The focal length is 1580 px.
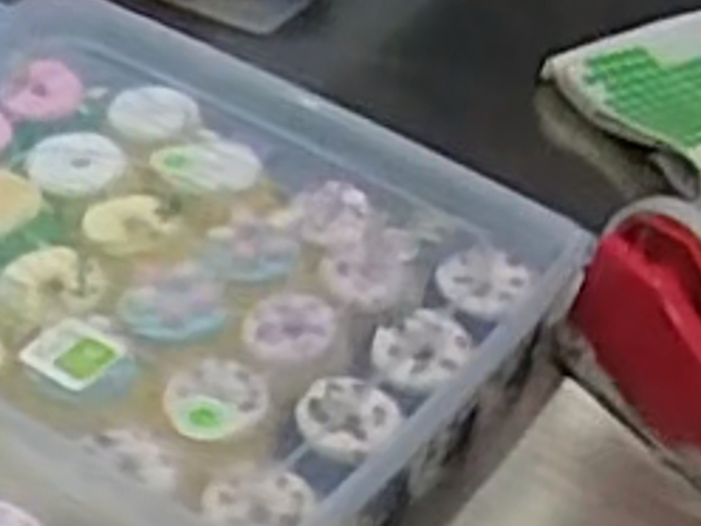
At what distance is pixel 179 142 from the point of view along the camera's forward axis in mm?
843

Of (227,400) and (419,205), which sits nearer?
(227,400)

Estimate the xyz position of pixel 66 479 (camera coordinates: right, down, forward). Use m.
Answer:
(-0.117, 0.089, 0.645)

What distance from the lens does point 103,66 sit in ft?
2.91

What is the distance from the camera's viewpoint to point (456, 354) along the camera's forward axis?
751 mm

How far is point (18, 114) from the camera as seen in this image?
0.87m

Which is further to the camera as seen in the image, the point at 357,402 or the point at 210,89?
the point at 210,89

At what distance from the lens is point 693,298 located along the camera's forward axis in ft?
2.49

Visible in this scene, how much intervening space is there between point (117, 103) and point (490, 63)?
42.7 centimetres

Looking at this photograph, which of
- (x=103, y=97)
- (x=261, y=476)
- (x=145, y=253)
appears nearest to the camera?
(x=261, y=476)

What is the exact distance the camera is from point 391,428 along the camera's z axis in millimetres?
710

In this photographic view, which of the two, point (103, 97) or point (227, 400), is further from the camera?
point (103, 97)

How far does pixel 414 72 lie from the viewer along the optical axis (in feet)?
3.84

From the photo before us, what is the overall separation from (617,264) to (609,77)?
0.28m

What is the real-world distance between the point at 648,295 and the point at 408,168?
14.1 cm

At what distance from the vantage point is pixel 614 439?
79.2cm

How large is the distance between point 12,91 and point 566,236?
0.32 meters

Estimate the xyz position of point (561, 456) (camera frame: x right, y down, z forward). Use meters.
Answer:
(0.104, 0.096, 0.784)

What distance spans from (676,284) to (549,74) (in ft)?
1.01

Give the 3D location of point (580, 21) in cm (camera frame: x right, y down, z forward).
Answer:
(17.9, -18.8, 124.8)

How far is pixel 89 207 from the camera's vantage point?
2.665 ft

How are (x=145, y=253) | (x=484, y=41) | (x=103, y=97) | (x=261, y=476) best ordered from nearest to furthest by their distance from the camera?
(x=261, y=476)
(x=145, y=253)
(x=103, y=97)
(x=484, y=41)

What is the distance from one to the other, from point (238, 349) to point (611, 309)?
0.632 feet
